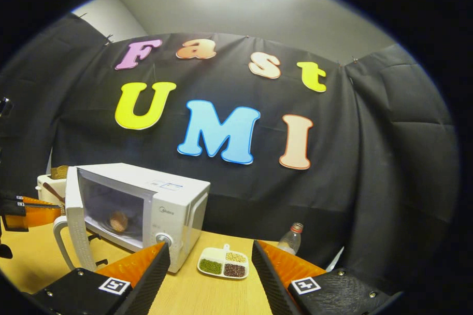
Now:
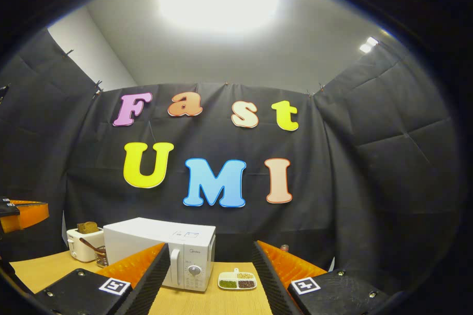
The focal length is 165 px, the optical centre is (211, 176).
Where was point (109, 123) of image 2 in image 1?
[111, 68]
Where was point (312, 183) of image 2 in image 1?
[335, 153]
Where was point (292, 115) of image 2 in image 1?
[320, 77]
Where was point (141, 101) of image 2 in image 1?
[149, 47]
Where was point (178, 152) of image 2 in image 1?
[181, 94]
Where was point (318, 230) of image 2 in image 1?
[333, 212]
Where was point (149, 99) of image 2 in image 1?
[158, 45]
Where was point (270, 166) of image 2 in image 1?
[289, 122]
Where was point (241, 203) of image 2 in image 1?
[248, 159]
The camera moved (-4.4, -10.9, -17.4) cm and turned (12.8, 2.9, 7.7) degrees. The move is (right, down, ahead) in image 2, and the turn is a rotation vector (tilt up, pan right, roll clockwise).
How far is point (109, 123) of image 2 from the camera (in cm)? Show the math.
Match in image 1: (111, 68)
Lens distortion: too large to triangulate
Depth by eye ≈ 102.7 cm
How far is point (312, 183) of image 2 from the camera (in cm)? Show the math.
Match in image 1: (335, 153)
Lens distortion: too large to triangulate
Depth by eye ≈ 90.5 cm
